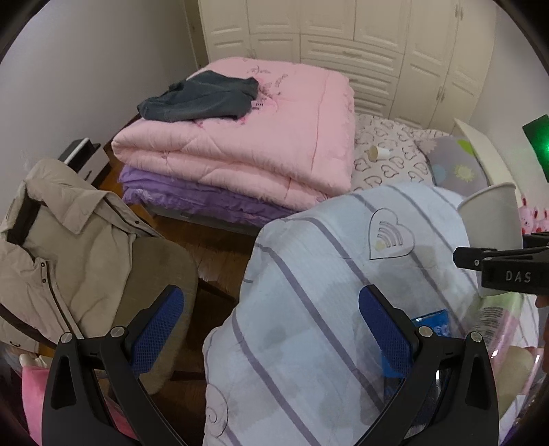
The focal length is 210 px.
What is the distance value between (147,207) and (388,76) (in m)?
1.91

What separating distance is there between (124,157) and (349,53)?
1.61 meters

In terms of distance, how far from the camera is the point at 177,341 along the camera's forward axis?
0.42 meters

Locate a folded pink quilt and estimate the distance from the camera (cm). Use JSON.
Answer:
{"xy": [247, 137], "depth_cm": 58.5}

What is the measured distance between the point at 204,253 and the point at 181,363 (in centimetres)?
55.3

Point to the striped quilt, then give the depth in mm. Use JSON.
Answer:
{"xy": [309, 309], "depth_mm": 177}

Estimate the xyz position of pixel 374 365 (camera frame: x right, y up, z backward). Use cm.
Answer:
(9.5, -12.6, -14.2)

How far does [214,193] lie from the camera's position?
2.396 ft

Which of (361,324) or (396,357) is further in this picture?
(361,324)

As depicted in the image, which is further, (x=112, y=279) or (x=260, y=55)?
(x=260, y=55)

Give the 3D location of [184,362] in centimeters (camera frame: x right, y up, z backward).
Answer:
(-37.0, -59.4, -72.1)

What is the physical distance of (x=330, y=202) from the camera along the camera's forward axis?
0.846 ft

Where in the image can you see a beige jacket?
(51, 240)

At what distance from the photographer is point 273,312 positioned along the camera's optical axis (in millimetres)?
179

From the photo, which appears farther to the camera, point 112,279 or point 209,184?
point 209,184

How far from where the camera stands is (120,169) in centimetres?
146.2

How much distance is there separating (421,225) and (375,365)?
0.17 meters

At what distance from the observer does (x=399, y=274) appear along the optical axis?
0.18m

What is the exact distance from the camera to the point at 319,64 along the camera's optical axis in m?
1.25

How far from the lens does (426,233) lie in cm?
20.7
